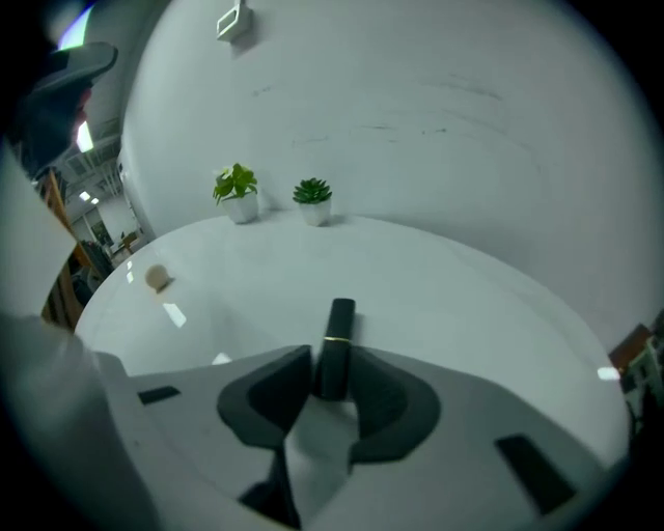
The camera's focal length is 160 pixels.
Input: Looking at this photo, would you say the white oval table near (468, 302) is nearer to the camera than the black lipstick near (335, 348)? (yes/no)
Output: no
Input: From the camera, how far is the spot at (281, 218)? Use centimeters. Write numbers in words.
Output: thirty-six centimetres
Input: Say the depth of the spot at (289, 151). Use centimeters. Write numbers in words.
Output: thirty centimetres
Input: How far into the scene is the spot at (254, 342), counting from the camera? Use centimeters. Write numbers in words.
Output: thirteen centimetres
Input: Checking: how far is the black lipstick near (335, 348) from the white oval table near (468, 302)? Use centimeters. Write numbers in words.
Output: sixteen centimetres
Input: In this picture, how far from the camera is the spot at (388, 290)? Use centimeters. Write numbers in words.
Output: seventeen centimetres
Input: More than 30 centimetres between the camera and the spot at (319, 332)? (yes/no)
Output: no
